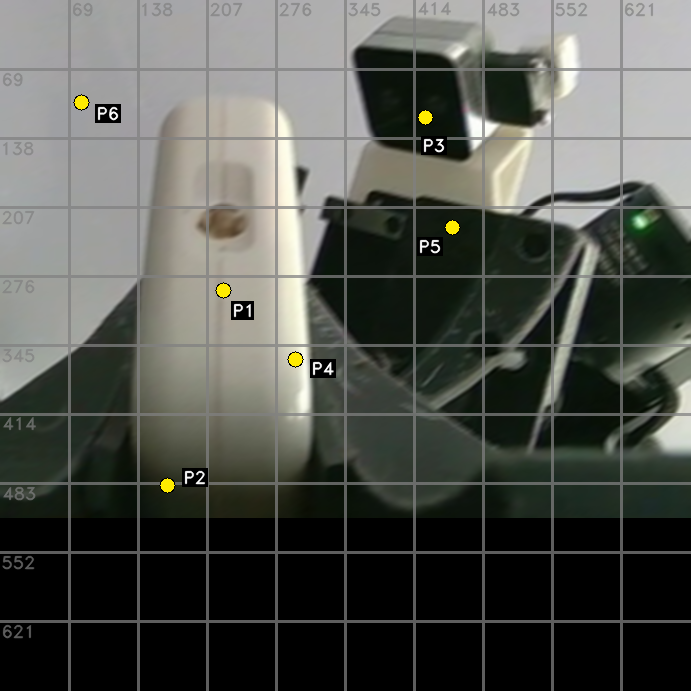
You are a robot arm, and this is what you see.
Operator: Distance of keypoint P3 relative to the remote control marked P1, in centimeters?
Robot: 22.1 cm.
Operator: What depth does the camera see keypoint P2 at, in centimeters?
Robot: 7.9 cm.
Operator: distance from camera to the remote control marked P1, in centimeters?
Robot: 8.6 cm.
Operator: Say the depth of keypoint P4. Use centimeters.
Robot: 8.3 cm.
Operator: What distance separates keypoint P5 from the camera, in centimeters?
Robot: 28.0 cm.
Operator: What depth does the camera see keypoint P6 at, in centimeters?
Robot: 69.4 cm.
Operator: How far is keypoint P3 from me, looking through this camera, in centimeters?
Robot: 29.8 cm.
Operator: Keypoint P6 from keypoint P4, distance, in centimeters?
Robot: 66.1 cm.
